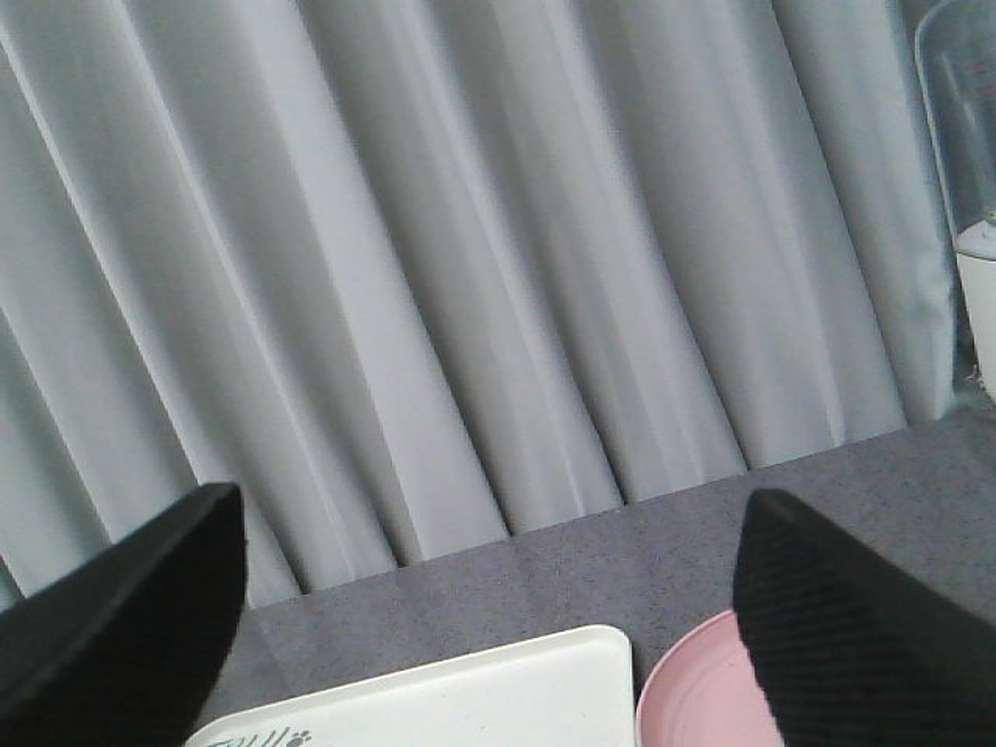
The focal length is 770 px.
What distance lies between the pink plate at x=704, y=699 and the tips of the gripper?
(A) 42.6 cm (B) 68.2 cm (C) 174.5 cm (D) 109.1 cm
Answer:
(A)
